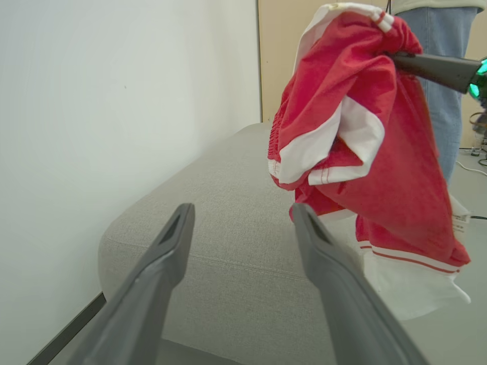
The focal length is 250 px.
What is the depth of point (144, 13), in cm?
80.3
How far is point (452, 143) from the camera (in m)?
0.648
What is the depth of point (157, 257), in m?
0.080
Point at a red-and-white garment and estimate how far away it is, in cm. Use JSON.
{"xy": [370, 152], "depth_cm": 21.5}
